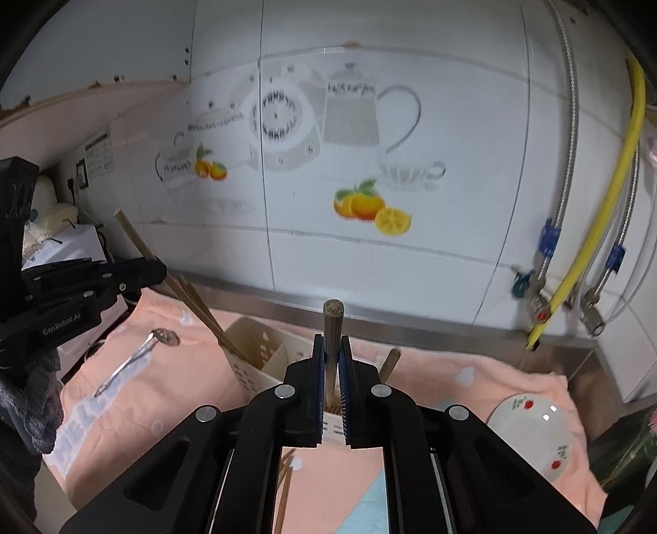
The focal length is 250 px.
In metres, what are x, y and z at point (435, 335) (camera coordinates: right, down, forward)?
(0.161, 0.084, 0.348)

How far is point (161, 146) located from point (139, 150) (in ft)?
0.245

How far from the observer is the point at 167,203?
0.384m

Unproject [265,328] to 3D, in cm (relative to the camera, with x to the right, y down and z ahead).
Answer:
(-8.2, 6.4, 31.9)

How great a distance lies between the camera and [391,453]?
54mm

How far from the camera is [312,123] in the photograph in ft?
0.853

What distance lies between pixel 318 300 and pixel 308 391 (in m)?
0.320

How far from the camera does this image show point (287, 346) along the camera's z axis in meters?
0.315

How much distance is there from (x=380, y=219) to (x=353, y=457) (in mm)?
327

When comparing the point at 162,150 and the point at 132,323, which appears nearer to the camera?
the point at 162,150

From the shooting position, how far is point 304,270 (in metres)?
0.382

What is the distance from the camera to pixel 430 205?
27.7 cm

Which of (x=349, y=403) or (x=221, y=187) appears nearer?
(x=349, y=403)

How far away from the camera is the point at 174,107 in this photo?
275mm

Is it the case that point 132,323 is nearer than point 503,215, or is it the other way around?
point 503,215

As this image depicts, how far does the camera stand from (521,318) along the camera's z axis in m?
0.315

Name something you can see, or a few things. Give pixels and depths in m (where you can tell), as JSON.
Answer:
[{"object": "peach cloth", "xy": [452, 382], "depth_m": 0.370}, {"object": "yellow hose", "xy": [608, 206]}, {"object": "holder", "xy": [249, 369], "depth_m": 0.267}, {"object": "metal slotted spoon", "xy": [135, 357], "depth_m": 0.385}]

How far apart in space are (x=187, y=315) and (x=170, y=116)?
399mm
